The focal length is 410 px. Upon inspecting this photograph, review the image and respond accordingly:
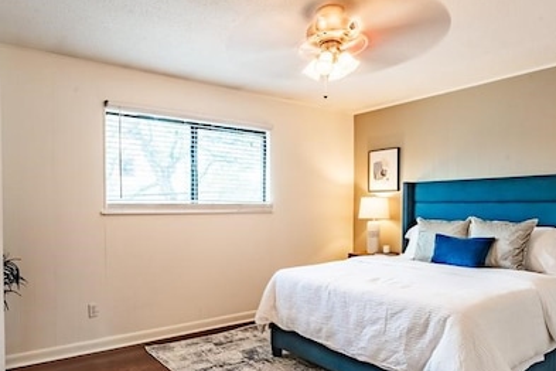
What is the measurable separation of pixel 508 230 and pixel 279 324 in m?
2.06

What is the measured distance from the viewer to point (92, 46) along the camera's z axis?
3.04m

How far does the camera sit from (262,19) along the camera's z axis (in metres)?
2.73

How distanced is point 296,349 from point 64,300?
188 centimetres

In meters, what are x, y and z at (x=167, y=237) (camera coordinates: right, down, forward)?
(-1.04, 0.48, 3.71)

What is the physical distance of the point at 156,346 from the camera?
3.40 meters

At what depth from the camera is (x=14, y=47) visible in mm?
2964

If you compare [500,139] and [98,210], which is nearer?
[98,210]

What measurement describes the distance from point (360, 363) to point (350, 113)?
3504mm

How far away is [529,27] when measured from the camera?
3.08m

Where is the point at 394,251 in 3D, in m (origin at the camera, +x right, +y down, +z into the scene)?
(1.32, 0.78, 4.94)

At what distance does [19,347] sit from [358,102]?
421 centimetres

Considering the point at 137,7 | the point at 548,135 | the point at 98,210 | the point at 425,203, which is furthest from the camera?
the point at 425,203

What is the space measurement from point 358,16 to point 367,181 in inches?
110

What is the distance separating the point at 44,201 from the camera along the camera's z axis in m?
3.02

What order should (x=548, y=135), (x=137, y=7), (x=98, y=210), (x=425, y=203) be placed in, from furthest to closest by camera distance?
(x=425, y=203), (x=548, y=135), (x=98, y=210), (x=137, y=7)

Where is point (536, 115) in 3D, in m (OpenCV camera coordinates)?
(2.22, -0.59, 3.96)

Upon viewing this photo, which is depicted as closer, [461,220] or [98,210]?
[98,210]

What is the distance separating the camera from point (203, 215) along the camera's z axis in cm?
398

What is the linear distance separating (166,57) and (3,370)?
8.41ft

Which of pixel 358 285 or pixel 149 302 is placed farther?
pixel 149 302

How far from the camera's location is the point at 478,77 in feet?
13.6

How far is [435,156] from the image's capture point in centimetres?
464
